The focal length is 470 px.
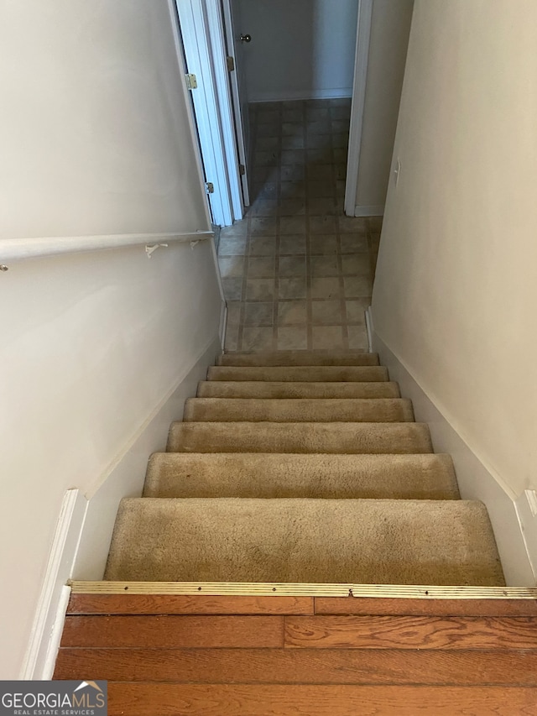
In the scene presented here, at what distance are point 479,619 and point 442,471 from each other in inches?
21.3

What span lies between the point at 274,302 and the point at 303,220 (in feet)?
2.99

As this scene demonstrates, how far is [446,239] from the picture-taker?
153cm

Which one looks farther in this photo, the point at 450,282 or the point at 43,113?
the point at 450,282

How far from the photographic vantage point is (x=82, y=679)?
938mm

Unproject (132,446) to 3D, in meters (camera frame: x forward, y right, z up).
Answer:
(1.44, -0.42, -0.27)

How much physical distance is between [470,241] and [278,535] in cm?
95

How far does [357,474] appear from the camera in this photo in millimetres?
1458

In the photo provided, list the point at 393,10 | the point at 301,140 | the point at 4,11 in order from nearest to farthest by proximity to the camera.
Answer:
the point at 4,11 < the point at 393,10 < the point at 301,140

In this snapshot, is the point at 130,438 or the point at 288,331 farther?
the point at 288,331

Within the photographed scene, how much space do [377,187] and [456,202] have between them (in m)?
2.53

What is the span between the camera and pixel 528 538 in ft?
3.49

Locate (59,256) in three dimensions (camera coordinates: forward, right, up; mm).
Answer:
(973, -430, 209)

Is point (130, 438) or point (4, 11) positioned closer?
point (4, 11)

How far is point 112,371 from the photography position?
135cm

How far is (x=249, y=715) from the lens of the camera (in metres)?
0.88

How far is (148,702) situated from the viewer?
0.90m

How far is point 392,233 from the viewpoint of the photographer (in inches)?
93.2

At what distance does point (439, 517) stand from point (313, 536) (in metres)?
0.34

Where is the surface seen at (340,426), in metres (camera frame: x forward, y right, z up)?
(1.76, 0.27, -0.26)

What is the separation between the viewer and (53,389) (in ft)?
3.38

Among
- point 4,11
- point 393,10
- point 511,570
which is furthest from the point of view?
point 393,10

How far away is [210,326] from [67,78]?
1.86 m
